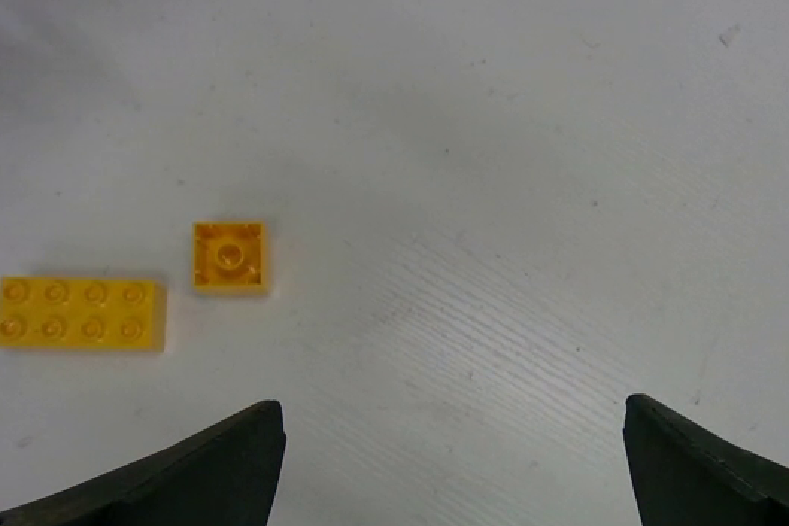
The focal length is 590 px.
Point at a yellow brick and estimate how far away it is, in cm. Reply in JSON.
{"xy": [85, 315], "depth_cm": 26.2}
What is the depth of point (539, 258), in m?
0.322
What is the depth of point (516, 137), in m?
0.329
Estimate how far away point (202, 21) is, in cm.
30.7
